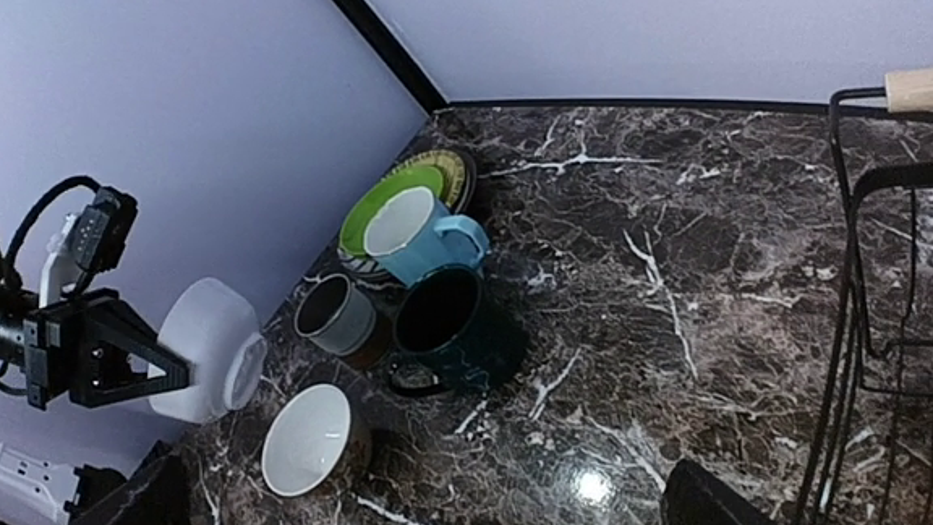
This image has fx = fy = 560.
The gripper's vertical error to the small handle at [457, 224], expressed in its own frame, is 12 cm down.
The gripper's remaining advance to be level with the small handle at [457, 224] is 37 cm.
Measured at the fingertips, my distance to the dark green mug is 41 cm.
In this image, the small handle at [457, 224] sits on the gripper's right.
